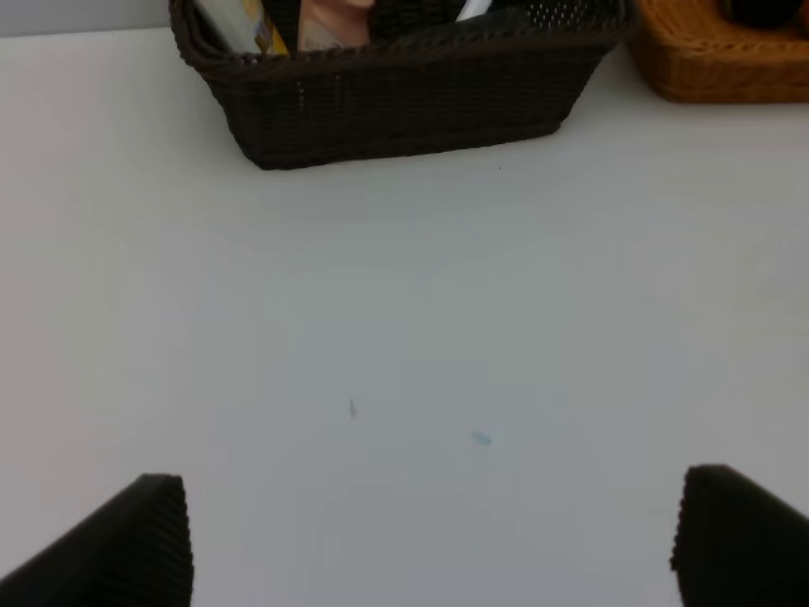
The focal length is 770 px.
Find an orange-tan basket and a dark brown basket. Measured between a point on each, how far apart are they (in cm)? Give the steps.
Orange-tan basket: at (721, 71), depth ≈ 45.3 cm
Dark brown basket: at (405, 101), depth ≈ 39.8 cm
Difference across the image ≈ 18.7 cm
Depth difference = 45.3 - 39.8 = 5.5 cm
Straight-line distance = sqrt(difference across the image^2 + depth difference^2) = sqrt(18.7^2 + 5.5^2) = 19.5 cm
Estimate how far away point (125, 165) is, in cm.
42.9
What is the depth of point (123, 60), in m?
0.492
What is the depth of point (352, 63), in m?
0.357
